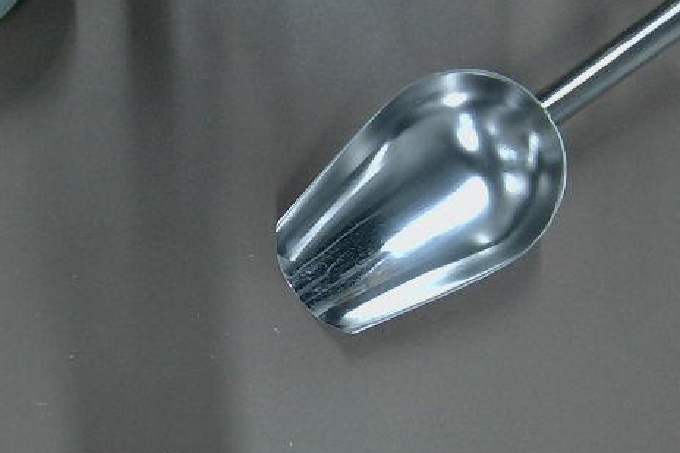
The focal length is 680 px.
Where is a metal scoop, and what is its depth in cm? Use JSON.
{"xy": [431, 203], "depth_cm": 34.2}
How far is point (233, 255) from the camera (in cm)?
37.4
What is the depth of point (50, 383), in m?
0.383
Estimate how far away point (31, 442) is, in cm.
38.5
